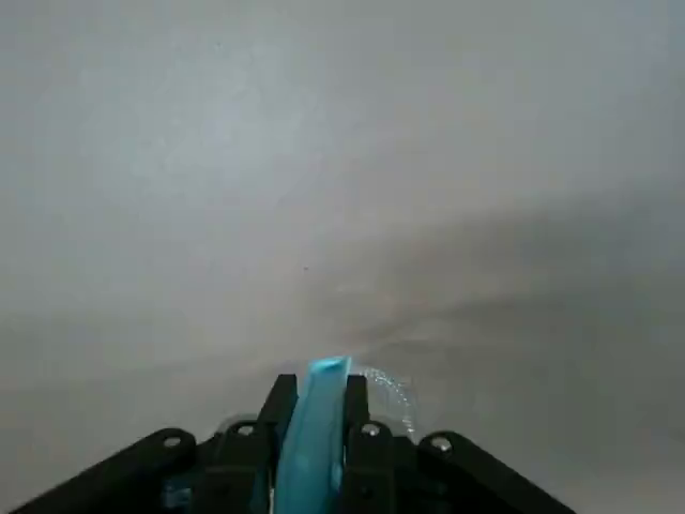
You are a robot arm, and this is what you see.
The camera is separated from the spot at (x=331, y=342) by 0.317 m.
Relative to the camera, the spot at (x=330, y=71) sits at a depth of 0.278 m.
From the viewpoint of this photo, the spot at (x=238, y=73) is 0.282 m away.
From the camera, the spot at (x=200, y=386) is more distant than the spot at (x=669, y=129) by 0.064 m.
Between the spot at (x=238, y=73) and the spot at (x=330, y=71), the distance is 0.063 m.
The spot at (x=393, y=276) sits 0.303 m from the camera.
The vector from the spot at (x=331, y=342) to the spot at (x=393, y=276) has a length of 0.069 m.
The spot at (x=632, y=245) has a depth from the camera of 0.285 m.
